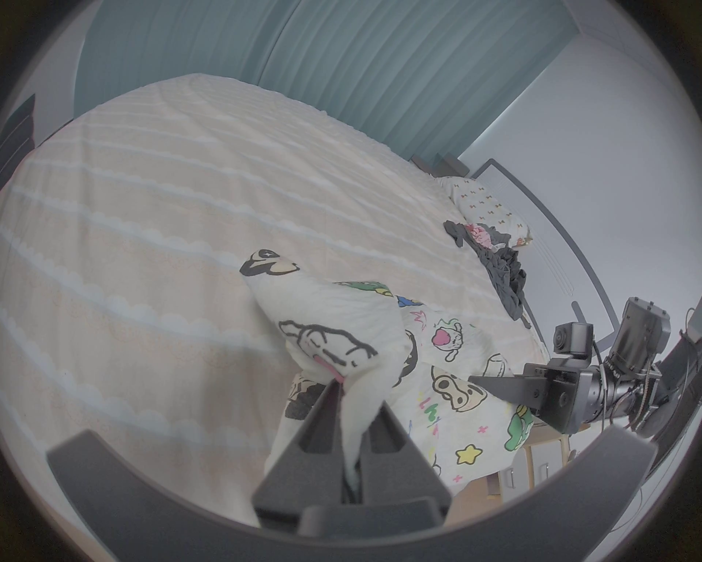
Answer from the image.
Question: camera to pixel (x=253, y=169) longer than camera to pixel (x=405, y=115)?
Answer: no

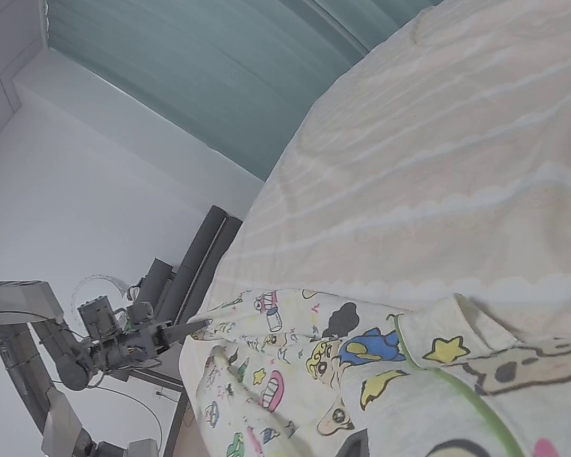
Question: camera to pixel (x=238, y=65) longer than camera to pixel (x=202, y=96)?
Answer: no

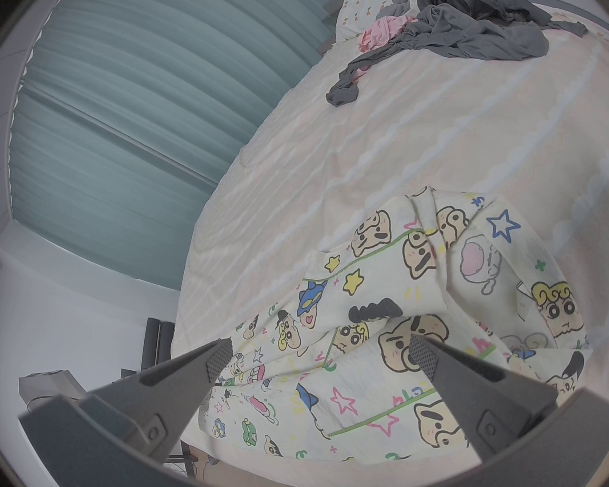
Question: camera to pixel (x=276, y=212) longer than camera to pixel (x=443, y=387)?
Answer: yes

